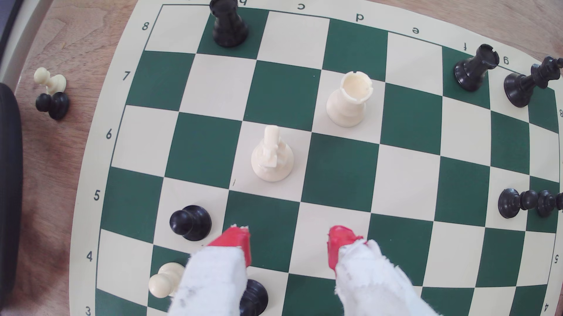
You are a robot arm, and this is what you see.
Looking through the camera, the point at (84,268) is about 17.2cm away.
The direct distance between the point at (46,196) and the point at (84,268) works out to 5.5cm.
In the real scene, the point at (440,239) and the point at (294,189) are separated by 8.5cm, point to point.
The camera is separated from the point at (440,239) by 18.2cm.
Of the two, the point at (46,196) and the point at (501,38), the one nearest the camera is the point at (46,196).
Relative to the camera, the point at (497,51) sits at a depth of 20.5cm.
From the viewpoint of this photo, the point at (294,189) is 18.4cm away.
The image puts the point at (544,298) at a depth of 17.5cm.
